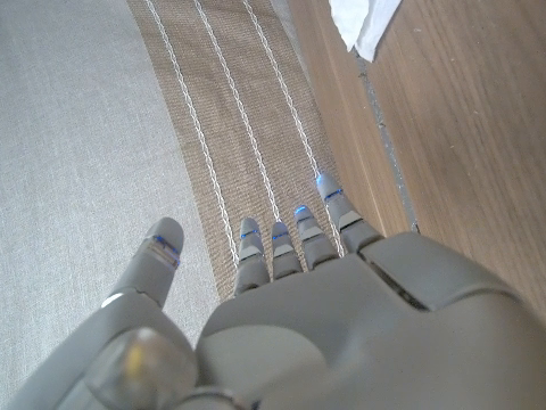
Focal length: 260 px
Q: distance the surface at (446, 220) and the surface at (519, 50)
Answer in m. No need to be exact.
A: 0.12 meters
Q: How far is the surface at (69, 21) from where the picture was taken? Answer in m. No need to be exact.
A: 0.66 meters
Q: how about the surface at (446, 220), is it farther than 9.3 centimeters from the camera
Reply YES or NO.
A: YES
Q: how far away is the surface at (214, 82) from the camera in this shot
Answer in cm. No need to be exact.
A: 59 centimeters
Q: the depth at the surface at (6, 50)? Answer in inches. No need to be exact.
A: 26 inches
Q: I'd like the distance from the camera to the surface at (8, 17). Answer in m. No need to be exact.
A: 0.67 meters
